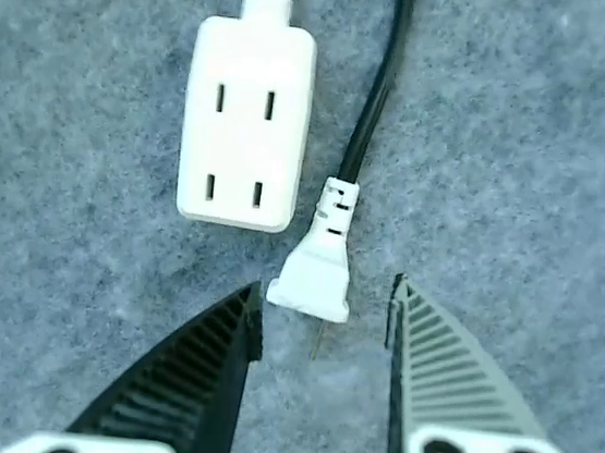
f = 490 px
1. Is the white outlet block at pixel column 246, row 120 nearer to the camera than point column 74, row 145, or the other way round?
white outlet block at pixel column 246, row 120
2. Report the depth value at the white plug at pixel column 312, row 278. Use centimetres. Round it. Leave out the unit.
14
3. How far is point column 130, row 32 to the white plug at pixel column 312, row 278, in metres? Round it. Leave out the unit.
0.08
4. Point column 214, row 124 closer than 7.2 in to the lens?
yes
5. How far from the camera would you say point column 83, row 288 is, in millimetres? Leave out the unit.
154
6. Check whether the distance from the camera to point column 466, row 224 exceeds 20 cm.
no
